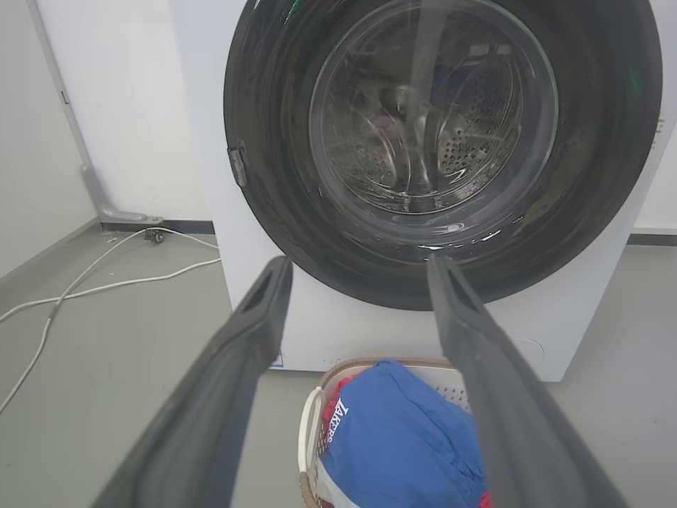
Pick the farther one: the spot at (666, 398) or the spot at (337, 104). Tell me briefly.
The spot at (666, 398) sits farther back.

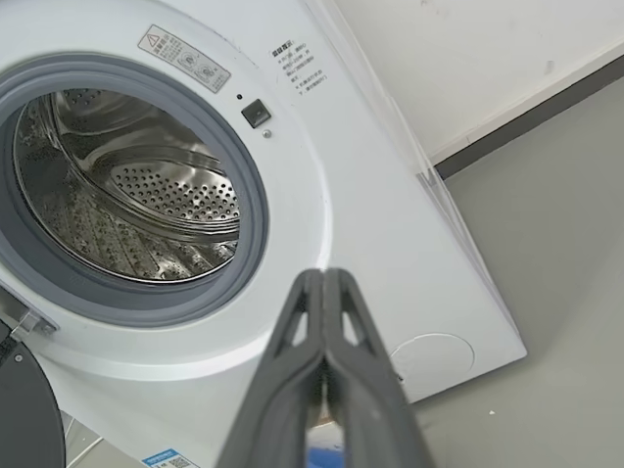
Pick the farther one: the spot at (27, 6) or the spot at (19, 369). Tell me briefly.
The spot at (19, 369) sits farther back.

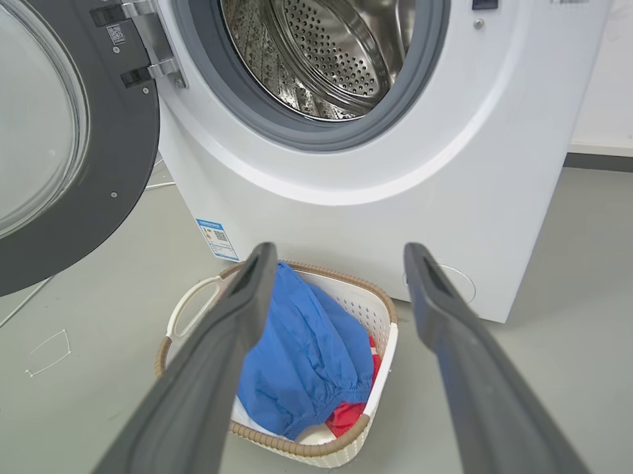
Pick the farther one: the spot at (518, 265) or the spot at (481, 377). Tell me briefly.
The spot at (518, 265) sits farther back.

